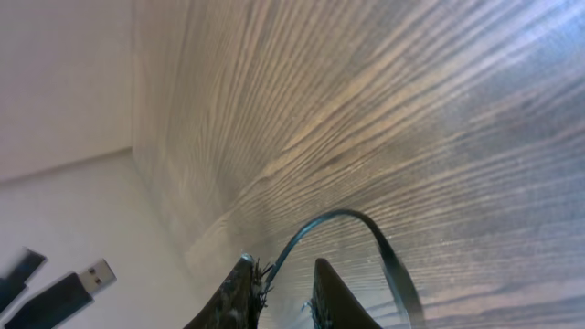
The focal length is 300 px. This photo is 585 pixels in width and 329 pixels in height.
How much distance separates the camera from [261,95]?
30.2 centimetres

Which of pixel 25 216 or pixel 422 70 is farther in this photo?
pixel 25 216

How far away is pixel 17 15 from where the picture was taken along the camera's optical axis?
42.5 cm

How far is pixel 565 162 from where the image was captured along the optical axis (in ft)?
0.452

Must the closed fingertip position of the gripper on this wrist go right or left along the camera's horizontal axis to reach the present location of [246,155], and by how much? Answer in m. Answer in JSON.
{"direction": "left", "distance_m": 0.054}

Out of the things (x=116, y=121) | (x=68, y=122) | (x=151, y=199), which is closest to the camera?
(x=68, y=122)

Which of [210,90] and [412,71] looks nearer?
[412,71]

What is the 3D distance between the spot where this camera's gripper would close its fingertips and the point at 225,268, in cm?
56.1

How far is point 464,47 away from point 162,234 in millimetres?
977

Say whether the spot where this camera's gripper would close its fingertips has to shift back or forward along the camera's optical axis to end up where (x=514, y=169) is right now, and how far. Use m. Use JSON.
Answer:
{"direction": "forward", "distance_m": 0.060}

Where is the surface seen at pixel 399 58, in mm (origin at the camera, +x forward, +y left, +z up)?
(181, -67, 64)

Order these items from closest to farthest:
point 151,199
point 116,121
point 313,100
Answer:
point 313,100
point 116,121
point 151,199

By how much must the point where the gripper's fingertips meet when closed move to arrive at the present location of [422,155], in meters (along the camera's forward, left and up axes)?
(0.096, -0.086, 0.039)

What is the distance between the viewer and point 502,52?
142 millimetres

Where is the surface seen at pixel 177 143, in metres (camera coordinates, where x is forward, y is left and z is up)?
(0.563, 0.213, 0.036)

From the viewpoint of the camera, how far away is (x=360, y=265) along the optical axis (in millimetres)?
276

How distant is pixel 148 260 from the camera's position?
0.898m

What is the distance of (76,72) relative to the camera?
565 mm

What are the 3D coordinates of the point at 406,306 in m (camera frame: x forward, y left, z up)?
(0.249, -0.098, -0.121)

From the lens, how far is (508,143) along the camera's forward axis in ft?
0.500

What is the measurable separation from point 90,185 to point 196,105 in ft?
2.266

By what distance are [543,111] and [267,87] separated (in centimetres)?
21.4

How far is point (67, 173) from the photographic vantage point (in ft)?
2.922

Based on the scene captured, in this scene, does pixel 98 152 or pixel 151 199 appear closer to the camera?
pixel 98 152

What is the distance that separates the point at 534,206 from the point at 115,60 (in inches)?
26.79

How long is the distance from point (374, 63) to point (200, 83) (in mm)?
275

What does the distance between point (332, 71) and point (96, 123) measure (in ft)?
2.393
